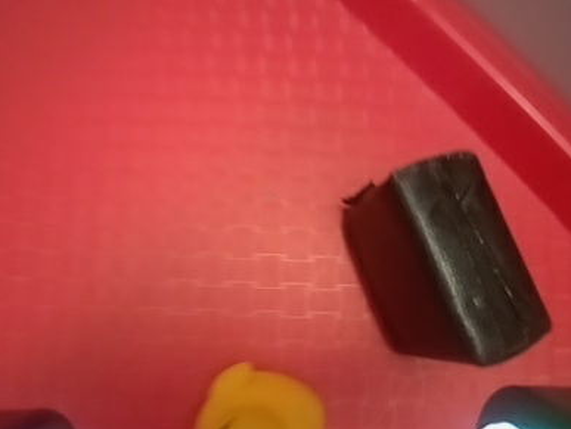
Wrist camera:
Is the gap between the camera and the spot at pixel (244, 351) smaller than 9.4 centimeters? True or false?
False.

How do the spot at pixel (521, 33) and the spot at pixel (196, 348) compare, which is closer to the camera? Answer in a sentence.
The nearer one is the spot at pixel (196, 348).

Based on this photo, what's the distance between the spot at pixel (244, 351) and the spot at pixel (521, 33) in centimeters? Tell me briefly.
Around 15.1 centimeters.

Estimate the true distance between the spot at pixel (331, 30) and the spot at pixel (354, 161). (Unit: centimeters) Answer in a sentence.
It's about 4.6 centimeters.

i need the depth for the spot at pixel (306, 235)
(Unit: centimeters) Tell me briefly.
14.8 centimeters, roughly.

